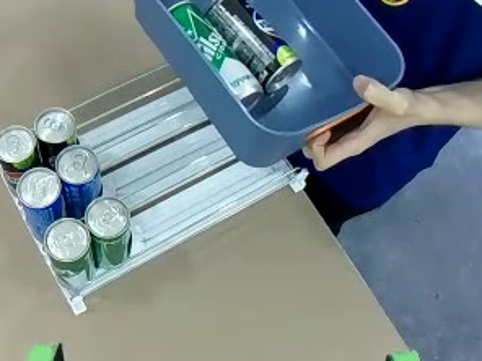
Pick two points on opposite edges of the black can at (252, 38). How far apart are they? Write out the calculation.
Real size ≈ 5.0 cm
Edge pixels: (234, 55), (269, 25)
Apparent size = sqrt((269 - 234)^2 + (55 - 25)^2) = 46 px
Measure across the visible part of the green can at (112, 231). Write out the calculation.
Real size ≈ 4.4 cm
Edge pixels: (92, 236), (130, 227)
Apparent size = sqrt((130 - 92)^2 + (236 - 227)^2) = 39 px
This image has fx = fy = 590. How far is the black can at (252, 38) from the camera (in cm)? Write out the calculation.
Depth = focal length * real size / apparent size = 590 * 5.0 / 46 = 64.1 cm
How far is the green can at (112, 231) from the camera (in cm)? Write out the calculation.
Depth = focal length * real size / apparent size = 590 * 4.4 / 39 = 66.6 cm
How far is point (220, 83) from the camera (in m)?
0.538
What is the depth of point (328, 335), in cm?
77.5
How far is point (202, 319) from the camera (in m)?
0.765
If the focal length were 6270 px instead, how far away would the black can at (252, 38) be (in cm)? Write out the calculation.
Depth = focal length * real size / apparent size = 6270 * 5.0 / 46 = 681.5 cm
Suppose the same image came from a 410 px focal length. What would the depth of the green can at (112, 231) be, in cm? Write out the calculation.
Depth = focal length * real size / apparent size = 410 * 4.4 / 39 = 46.3 cm
